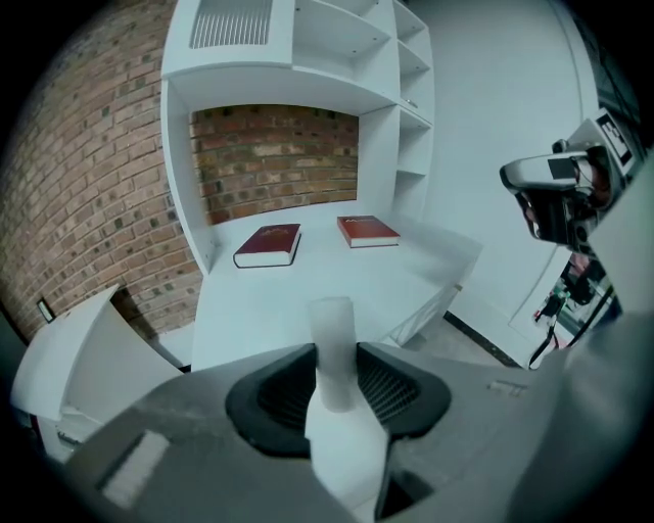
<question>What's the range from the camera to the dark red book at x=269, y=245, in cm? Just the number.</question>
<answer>39.7</answer>
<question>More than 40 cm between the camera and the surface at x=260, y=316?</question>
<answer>No.</answer>
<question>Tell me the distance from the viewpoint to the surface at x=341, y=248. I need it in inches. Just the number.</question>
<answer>18.5</answer>
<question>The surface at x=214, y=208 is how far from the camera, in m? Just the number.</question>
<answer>0.516</answer>
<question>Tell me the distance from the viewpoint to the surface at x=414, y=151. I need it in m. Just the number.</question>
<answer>0.633</answer>
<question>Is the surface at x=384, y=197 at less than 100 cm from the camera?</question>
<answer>Yes.</answer>
